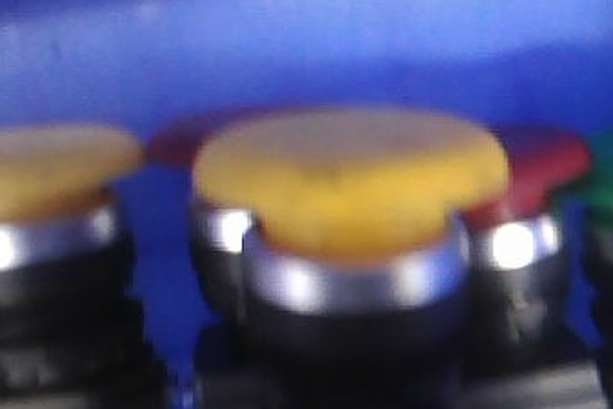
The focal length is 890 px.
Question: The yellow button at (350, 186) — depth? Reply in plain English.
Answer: The depth of the yellow button at (350, 186) is 4.3 in.

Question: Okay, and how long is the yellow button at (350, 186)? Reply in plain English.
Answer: Tip to tip, the yellow button at (350, 186) measures about 1.6 in.

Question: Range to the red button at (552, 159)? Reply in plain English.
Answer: The distance between the lens and the red button at (552, 159) is 5.4 in.

